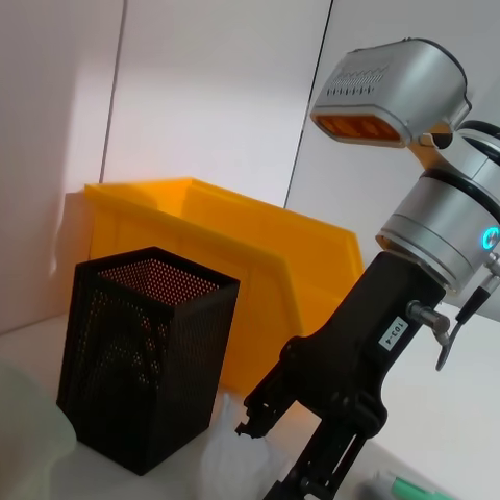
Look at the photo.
In this image, the depth of the pen holder at (147, 355) is roughly 35.6cm.
The true width of the pen holder at (147, 355) is 9.8cm.
The 3D distance between the trash can at (236, 251) and the pen holder at (147, 355) comes to 11.9cm.
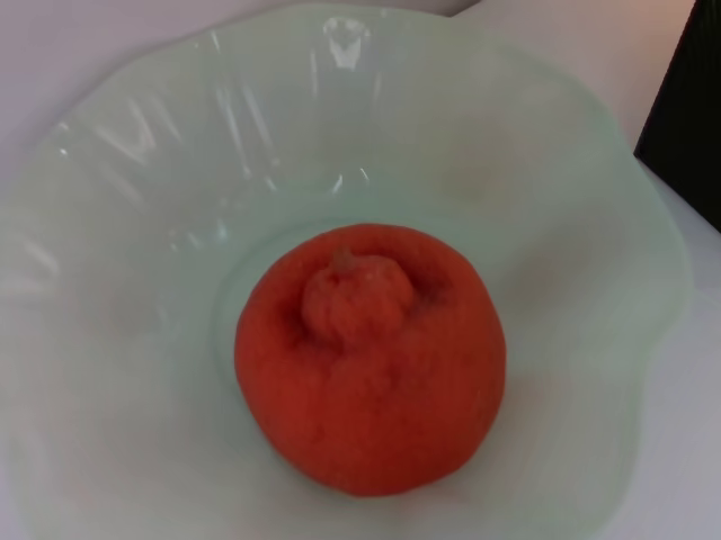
In this image, the depth of the fruit plate at (631, 259) is roughly 21.3cm.
The true width of the orange at (372, 360) is 7.8cm.
The 3D distance between the fruit plate at (631, 259) and the orange at (372, 360) comes to 9.0cm.
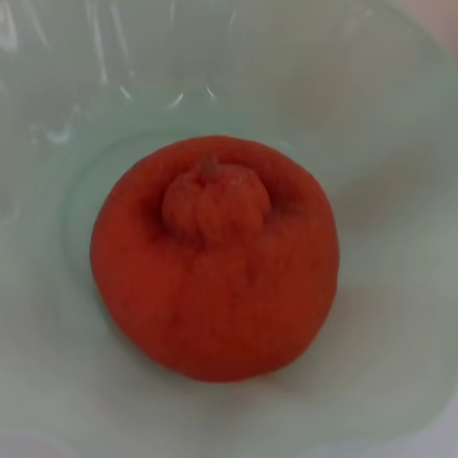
In this image, the depth of the orange at (215, 256) is roughly 19.0cm.
